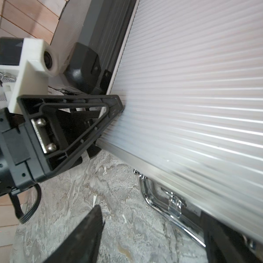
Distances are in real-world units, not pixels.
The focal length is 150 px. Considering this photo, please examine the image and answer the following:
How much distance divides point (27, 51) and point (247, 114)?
0.620ft

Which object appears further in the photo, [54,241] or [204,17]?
[54,241]

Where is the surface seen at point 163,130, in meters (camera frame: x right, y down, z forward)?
(0.023, -0.001, 0.103)

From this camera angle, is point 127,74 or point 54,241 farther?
point 54,241

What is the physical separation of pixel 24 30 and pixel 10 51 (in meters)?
0.575

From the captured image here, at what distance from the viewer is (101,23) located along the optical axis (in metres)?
0.191

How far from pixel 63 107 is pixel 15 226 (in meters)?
0.716

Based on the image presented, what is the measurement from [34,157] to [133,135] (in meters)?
0.078

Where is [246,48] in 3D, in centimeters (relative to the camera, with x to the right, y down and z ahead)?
(6.3, -4.3, 7.2)

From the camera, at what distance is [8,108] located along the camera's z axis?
14.1 cm

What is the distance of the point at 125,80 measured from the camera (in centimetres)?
16.4

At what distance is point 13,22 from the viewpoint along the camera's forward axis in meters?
0.572

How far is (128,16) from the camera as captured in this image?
0.670 ft

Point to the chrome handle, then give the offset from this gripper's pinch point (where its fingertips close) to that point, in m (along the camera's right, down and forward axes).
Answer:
[156,205], offset (0.013, 0.028, 0.072)

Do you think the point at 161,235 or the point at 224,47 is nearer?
the point at 224,47

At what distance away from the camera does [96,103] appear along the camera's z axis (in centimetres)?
14.6

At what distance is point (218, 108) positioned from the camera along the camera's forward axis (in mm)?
76

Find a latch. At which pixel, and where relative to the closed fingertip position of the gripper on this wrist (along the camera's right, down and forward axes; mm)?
[175,205], offset (30, 21, 52)

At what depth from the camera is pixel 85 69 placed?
0.638 ft
